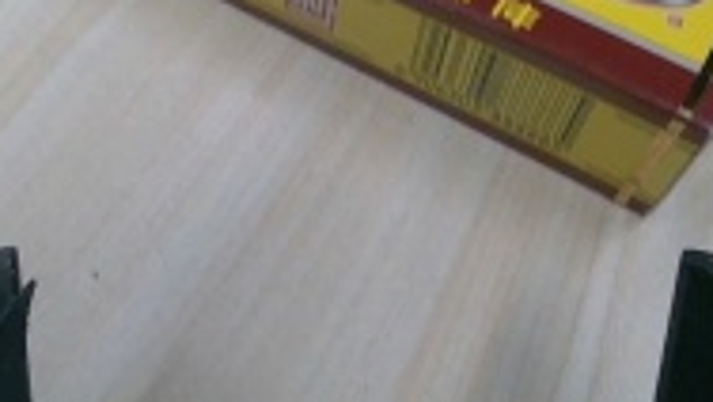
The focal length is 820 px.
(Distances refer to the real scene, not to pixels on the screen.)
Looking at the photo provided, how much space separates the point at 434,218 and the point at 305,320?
31 millimetres

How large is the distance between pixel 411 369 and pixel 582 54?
5.7cm

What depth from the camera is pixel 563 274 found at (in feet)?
0.472

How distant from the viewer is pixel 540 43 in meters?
0.138

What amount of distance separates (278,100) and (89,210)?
0.042 m

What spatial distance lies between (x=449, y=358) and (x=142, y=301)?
5.0 cm

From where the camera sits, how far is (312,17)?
0.518ft

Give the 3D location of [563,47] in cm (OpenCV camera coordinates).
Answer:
(3.3, -2.5, 13.8)

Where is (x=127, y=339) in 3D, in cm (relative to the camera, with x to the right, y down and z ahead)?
(-3.6, 2.2, 12.6)

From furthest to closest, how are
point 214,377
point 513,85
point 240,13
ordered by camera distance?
point 240,13, point 513,85, point 214,377

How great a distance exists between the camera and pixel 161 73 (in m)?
0.155

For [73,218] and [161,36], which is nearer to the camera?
[73,218]

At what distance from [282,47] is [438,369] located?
0.233ft

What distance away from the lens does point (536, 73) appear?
0.142 m

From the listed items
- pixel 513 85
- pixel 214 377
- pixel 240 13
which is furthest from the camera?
pixel 240 13

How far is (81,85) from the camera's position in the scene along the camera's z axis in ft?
0.496

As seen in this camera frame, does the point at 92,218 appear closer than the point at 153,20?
Yes

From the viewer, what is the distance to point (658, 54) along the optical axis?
0.456ft

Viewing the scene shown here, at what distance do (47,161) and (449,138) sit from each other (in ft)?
0.241

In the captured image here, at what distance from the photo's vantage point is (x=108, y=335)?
125 mm

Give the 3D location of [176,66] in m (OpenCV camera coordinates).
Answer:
(-0.035, -0.026, 0.157)

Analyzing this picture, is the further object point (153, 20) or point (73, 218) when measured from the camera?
point (153, 20)

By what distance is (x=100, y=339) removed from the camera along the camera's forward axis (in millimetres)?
125
